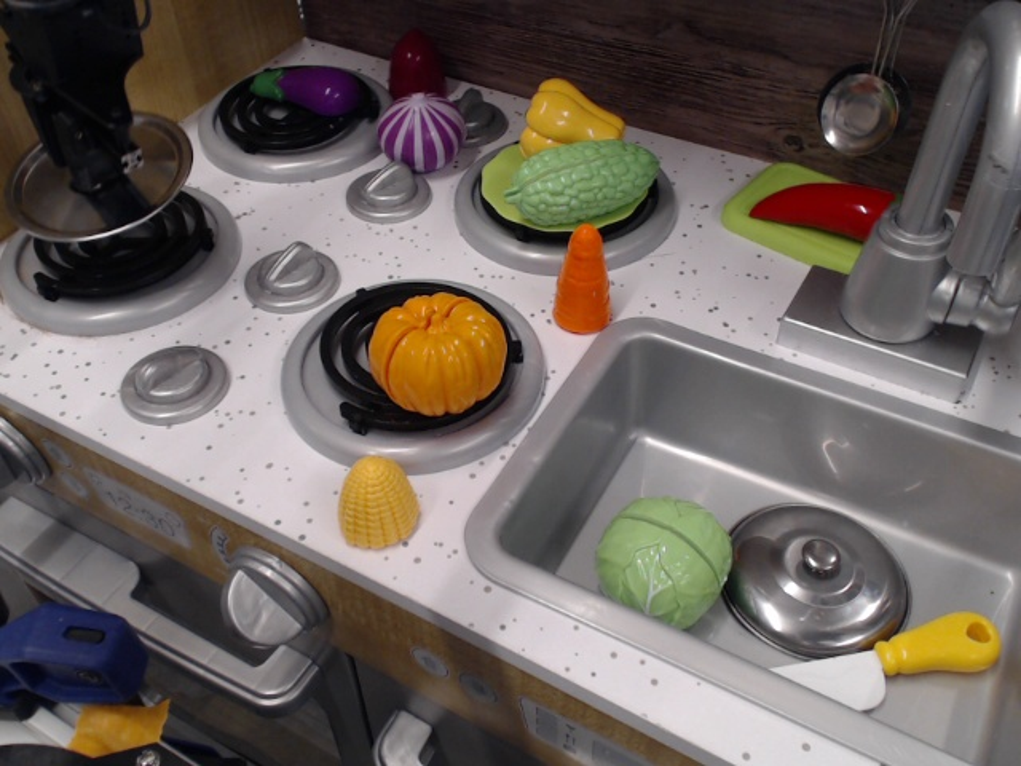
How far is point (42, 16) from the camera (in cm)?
41.2
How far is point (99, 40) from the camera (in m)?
0.44
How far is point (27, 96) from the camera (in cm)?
46.4
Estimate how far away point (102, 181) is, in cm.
49.0
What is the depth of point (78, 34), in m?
0.43
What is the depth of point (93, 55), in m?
0.44
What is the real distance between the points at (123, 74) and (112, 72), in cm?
0.5
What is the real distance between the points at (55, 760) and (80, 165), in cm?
30.1
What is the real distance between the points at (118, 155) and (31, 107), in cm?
6.4
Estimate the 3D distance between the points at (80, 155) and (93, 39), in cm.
5.4
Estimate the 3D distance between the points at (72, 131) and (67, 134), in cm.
0.6
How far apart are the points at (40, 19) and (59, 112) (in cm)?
7.9
